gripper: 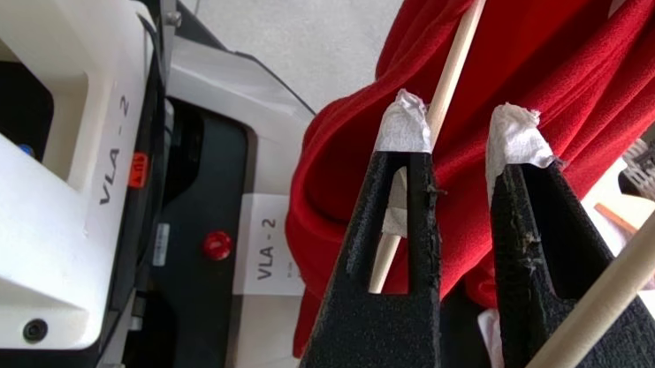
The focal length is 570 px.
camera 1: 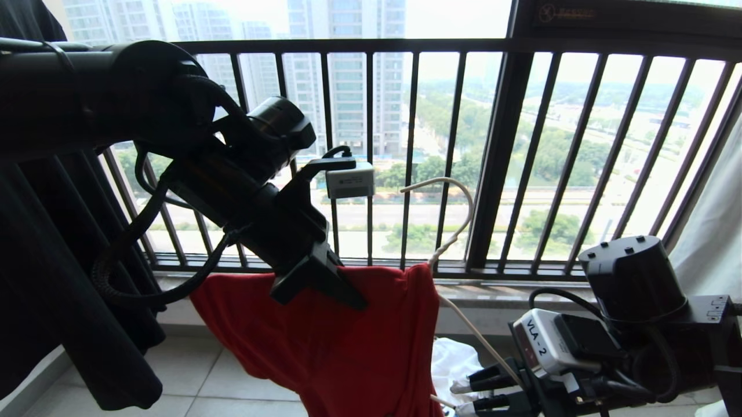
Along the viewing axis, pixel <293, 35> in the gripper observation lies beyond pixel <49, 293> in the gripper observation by 69.7 cm.
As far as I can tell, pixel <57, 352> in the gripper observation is 31.2 cm from the camera.
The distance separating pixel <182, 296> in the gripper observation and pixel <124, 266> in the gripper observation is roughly 25.1 cm.
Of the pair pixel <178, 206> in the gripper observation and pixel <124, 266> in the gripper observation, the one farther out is pixel <178, 206> in the gripper observation.
